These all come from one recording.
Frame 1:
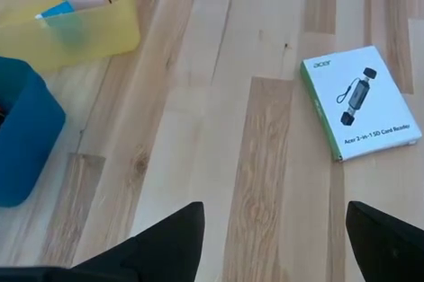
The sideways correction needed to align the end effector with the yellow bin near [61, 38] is 8.2 in left.
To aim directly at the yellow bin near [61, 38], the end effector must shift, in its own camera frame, up.
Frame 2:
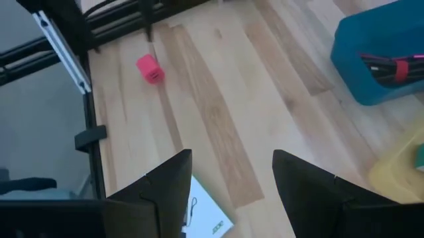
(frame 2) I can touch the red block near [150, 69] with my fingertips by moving 4.7 in left, 0.3 in up and 11.4 in forward.
